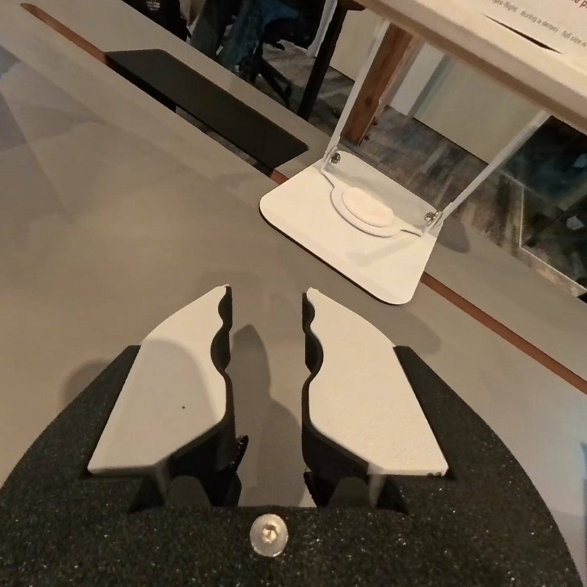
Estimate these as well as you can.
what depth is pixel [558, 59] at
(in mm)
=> 223 mm
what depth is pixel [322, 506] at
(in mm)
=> 160 mm
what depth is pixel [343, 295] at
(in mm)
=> 271 mm
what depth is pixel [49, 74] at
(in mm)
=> 315 mm
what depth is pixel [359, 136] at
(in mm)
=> 2331 mm
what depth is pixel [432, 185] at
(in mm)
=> 2455 mm
